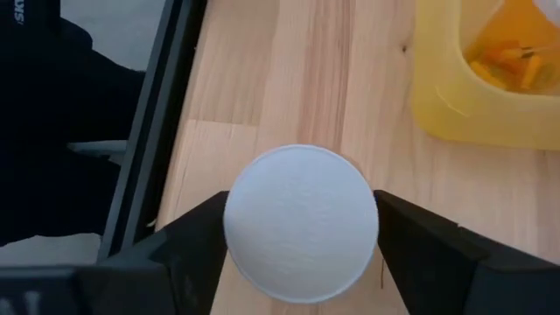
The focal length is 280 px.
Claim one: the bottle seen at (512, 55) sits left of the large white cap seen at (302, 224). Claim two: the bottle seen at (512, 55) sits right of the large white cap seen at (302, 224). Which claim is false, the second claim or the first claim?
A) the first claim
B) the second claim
A)
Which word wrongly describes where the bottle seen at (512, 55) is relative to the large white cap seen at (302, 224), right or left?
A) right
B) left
B)
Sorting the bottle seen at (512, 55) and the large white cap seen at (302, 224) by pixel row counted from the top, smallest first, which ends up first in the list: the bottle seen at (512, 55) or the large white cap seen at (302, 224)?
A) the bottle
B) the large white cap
A)
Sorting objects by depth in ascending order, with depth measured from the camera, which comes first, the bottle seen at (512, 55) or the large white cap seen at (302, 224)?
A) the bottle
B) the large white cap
B)
